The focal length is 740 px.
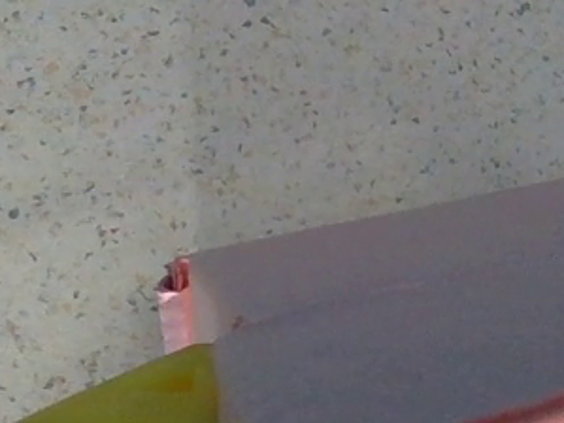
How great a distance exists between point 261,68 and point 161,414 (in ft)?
0.634

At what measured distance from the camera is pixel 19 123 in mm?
230

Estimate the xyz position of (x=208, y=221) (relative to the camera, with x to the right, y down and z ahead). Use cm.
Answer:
(-2.4, 0.3, 23.9)

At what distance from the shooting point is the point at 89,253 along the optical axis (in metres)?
0.227

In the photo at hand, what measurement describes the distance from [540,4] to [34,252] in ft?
0.693

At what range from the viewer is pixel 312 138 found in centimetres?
25.4

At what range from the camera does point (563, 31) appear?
28.9 centimetres

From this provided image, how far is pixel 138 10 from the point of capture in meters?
0.248

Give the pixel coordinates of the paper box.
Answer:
(525, 306)

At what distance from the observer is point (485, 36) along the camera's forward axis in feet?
0.917

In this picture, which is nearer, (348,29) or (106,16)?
(106,16)

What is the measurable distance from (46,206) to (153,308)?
4.6 cm

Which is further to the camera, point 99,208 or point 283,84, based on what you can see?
point 283,84

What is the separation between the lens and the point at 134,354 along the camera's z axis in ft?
0.737

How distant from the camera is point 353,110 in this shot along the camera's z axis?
0.260 meters

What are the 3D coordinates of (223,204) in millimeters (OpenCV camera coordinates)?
(-19, -2, 241)
